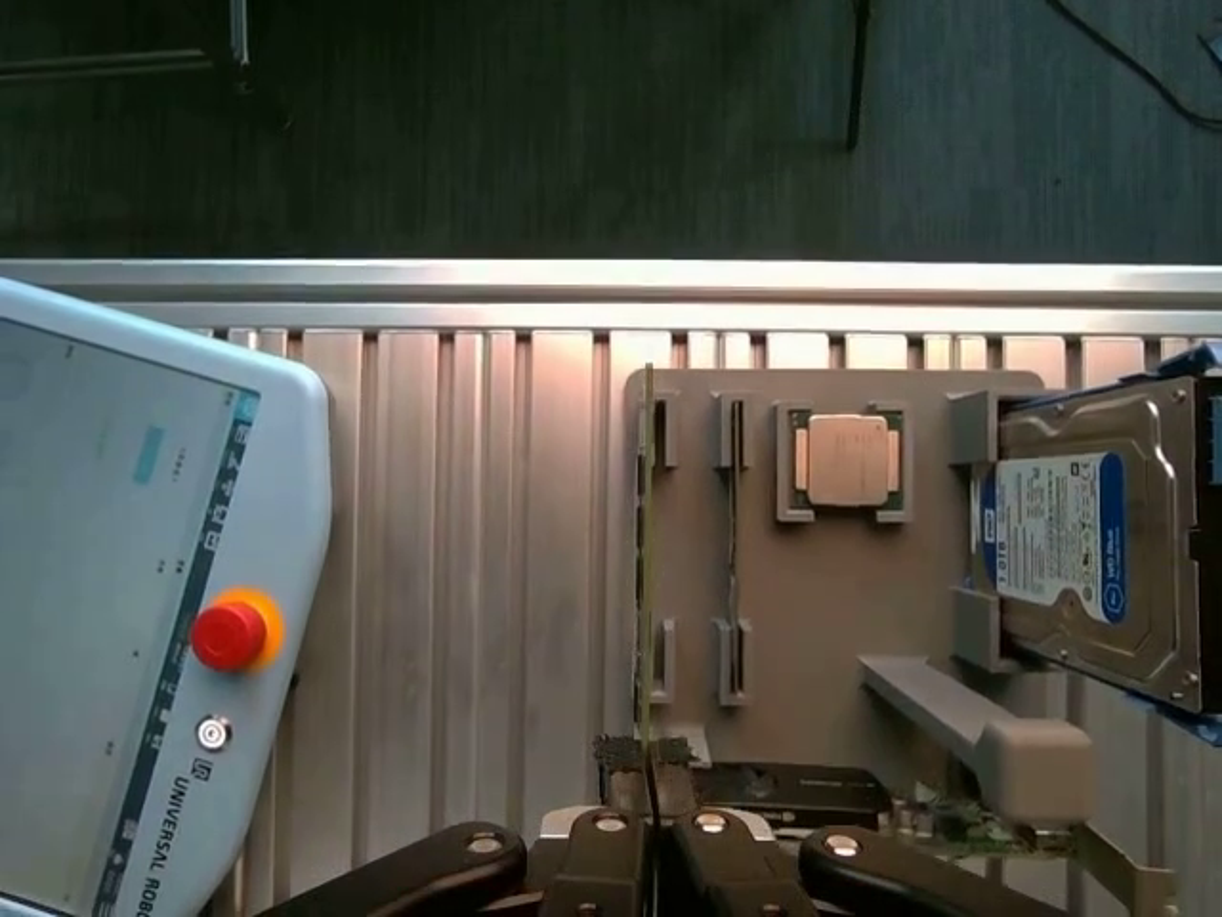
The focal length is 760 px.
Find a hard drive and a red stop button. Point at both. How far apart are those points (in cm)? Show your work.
Hard drive: pixel (1096, 514), depth: about 26.4 cm
Red stop button: pixel (231, 629), depth: about 32.4 cm
Offset across the image: about 34.1 cm
Depth offset = 32.4 - 26.4 = 6.0 cm
Straight-line distance = sqrt(offset across the image^2 + depth offset^2) = sqrt(34.1^2 + 6.0^2) = 34.6 cm
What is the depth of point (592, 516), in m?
0.381
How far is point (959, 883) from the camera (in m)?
0.082
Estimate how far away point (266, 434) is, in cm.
34.6
